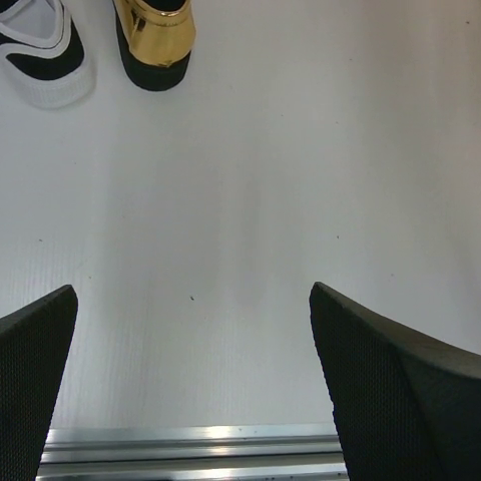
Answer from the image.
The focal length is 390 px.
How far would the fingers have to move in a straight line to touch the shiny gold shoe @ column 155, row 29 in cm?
28.8

